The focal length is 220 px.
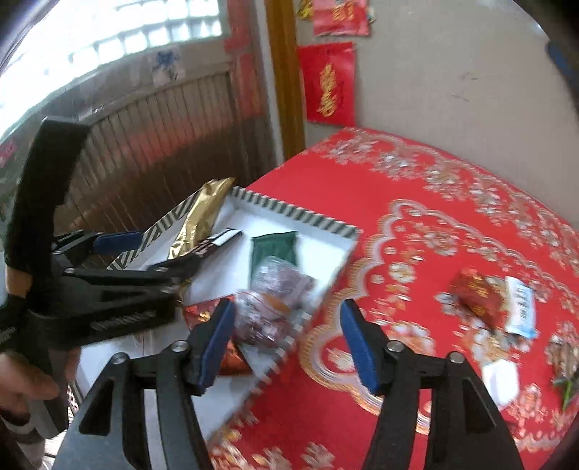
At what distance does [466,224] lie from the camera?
0.828 ft

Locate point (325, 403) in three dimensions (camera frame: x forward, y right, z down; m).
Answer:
(0.139, 0.030, 0.124)

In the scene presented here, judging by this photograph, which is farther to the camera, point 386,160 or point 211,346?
point 386,160

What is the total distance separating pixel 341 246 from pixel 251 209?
0.128 metres

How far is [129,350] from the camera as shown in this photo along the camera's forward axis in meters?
0.170

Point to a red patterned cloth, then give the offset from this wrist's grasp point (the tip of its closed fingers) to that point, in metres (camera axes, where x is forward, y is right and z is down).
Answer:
(415, 188), offset (0.189, 0.213, -0.129)

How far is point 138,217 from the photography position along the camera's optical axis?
405mm

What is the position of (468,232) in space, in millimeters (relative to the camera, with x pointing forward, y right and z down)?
(241, 258, -16)

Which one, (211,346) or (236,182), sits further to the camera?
(236,182)

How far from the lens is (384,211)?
28.4cm

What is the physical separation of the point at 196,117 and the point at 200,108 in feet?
0.078

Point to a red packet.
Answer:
(477, 293)

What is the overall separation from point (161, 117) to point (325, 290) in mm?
451

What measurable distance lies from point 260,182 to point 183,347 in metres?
0.324

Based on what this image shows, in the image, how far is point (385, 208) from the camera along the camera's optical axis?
0.944 feet

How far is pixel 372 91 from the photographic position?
454 millimetres

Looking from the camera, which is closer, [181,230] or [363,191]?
[181,230]

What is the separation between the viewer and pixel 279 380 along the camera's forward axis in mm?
156

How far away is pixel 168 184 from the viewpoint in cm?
43.8
